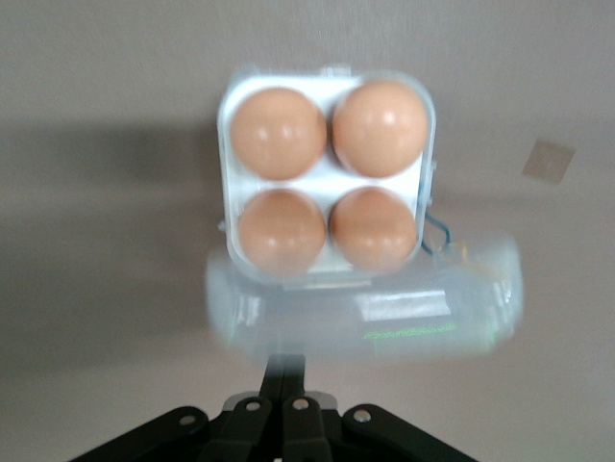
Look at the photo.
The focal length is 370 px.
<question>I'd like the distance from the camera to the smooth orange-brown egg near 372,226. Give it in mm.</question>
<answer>Approximately 176mm.</answer>
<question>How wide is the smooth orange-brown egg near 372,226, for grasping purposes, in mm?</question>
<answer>Approximately 44mm.</answer>
